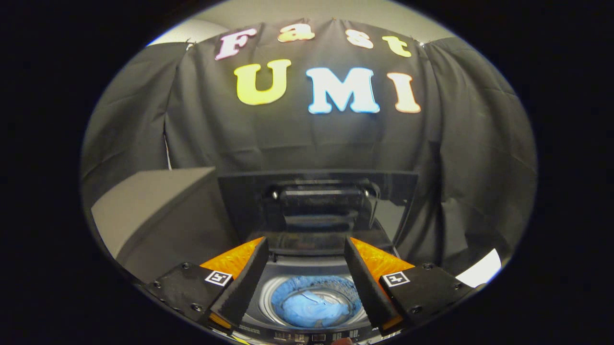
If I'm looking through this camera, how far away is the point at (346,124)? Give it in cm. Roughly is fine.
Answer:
Looks like 72 centimeters.
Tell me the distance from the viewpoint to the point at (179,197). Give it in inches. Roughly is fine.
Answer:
Depth: 7 inches.
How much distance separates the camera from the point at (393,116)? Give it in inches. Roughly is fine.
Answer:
27 inches or so.
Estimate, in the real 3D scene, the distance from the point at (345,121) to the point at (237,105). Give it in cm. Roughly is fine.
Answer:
I get 59 centimeters.
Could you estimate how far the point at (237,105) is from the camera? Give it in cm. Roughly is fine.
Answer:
70 centimeters or so.
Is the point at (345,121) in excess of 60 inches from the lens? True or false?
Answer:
false
